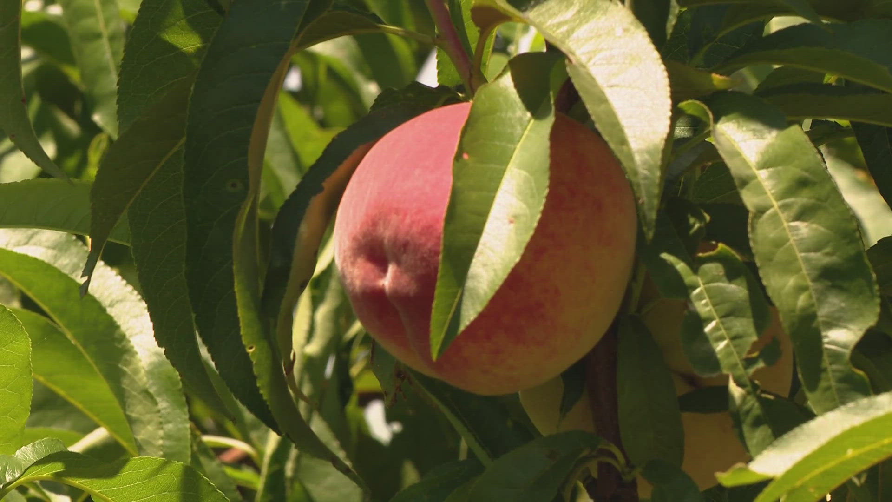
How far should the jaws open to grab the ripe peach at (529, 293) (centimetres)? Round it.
7
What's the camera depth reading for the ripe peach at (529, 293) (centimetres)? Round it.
40
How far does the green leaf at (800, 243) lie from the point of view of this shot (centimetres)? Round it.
39
